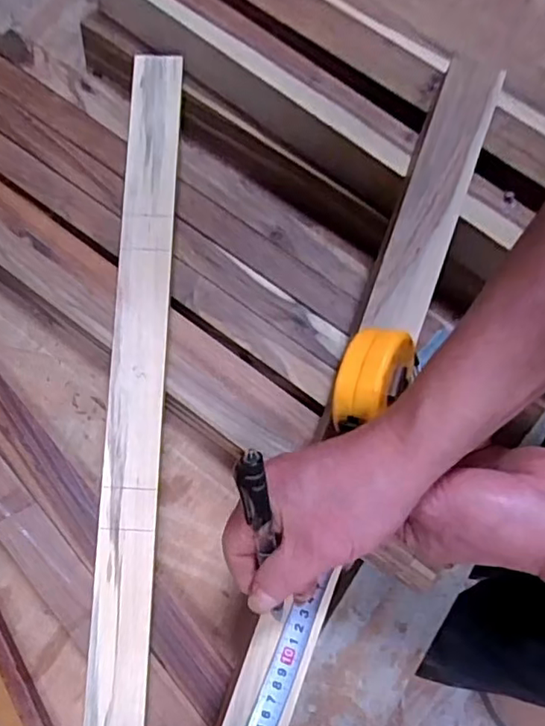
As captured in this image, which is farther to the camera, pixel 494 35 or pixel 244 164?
pixel 494 35

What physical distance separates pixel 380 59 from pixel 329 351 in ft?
0.812

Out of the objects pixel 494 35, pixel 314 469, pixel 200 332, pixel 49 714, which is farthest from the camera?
pixel 494 35

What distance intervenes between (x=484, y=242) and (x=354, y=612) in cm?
31.0

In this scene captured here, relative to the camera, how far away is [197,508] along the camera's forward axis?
18.40 inches

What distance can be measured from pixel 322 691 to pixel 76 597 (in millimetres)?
212

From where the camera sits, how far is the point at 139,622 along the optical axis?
0.349 metres

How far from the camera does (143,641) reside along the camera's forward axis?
0.345 meters

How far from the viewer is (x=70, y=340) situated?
0.516m

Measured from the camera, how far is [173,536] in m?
0.451

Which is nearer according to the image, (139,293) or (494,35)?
(139,293)

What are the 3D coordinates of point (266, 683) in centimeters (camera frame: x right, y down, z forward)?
(-0.2, 20.9, 34.4)

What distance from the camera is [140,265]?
18.14 inches

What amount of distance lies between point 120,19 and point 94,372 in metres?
0.330

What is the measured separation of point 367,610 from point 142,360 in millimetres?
273

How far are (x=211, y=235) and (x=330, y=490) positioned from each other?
0.305 m

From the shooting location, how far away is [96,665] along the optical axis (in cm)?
33.6

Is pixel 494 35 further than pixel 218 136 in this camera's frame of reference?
Yes

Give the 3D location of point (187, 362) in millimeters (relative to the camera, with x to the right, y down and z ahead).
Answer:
(-72, 3, 480)

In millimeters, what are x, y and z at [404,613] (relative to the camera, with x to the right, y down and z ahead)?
(109, 208, 468)

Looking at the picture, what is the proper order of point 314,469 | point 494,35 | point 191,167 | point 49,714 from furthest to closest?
point 494,35
point 191,167
point 49,714
point 314,469

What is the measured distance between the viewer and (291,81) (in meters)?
0.564

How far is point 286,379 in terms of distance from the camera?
49.0cm
